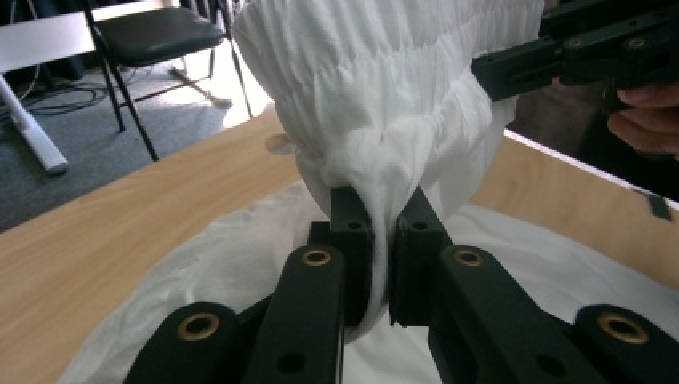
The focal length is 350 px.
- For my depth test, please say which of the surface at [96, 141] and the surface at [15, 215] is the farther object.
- the surface at [96, 141]
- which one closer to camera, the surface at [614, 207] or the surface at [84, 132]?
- the surface at [614, 207]
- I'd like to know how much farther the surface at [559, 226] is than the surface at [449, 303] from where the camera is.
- roughly 33.0 centimeters
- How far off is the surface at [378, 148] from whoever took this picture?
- roughly 9.7 centimeters
